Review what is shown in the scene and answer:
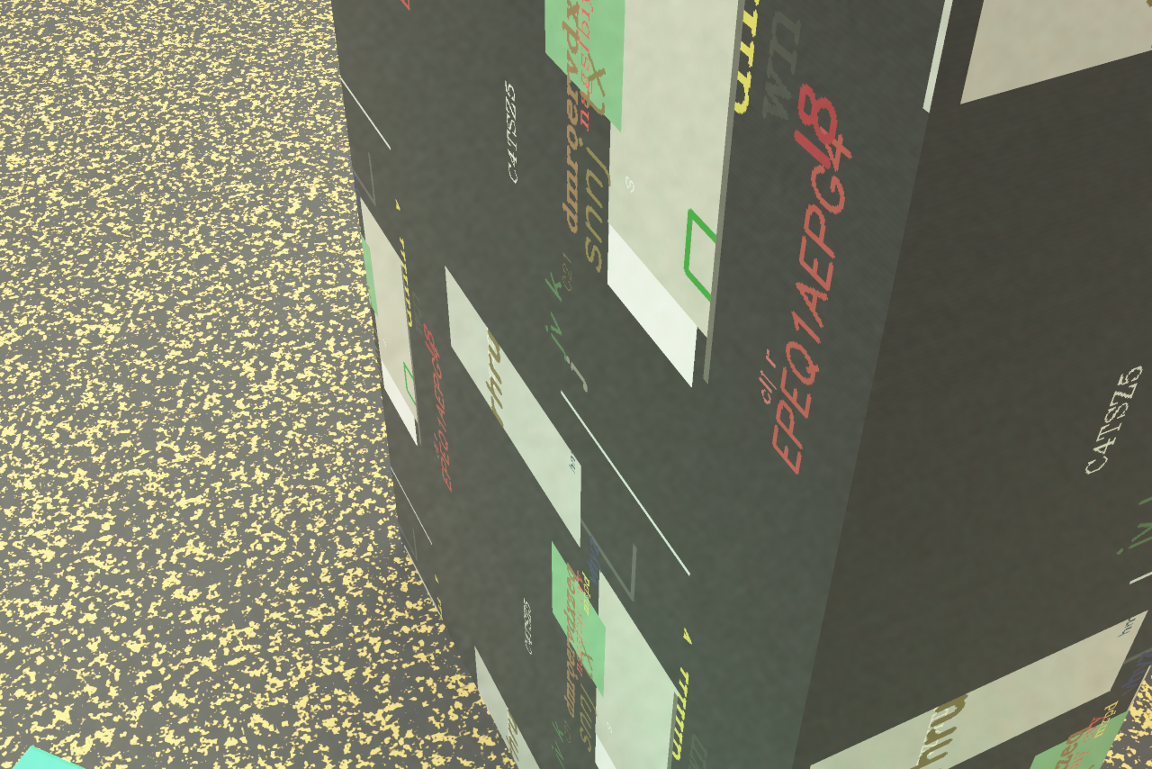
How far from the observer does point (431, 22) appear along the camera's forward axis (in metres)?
0.186

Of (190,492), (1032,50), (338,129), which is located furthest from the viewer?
(338,129)

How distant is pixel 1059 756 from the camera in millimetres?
186

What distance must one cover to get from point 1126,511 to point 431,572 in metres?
0.187

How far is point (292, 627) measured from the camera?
31.1 cm

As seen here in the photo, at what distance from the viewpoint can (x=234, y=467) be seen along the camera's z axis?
348mm

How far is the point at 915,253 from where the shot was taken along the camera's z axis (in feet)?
0.333

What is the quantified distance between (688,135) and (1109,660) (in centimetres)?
9.4

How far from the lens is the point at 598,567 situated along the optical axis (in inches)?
7.51

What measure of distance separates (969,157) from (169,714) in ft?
0.805

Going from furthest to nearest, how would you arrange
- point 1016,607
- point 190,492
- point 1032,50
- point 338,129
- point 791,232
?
point 338,129 > point 190,492 > point 1016,607 > point 791,232 > point 1032,50

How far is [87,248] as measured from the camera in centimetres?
41.7

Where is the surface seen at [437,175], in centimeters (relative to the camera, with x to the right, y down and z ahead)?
(-2.1, -3.2, 20.5)

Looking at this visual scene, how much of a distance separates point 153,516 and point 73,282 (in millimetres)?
104

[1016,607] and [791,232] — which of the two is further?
[1016,607]

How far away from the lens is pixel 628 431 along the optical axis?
0.537 ft

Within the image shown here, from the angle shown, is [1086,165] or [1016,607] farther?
[1016,607]

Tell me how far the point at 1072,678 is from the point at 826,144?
96 millimetres

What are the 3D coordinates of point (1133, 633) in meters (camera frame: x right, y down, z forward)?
(0.070, 0.031, 0.169)

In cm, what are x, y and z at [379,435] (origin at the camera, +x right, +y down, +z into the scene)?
(-5.2, 1.4, 35.7)

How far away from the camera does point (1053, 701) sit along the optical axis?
0.564 feet

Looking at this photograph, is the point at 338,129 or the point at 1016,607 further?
the point at 338,129

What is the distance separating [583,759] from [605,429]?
3.30 inches
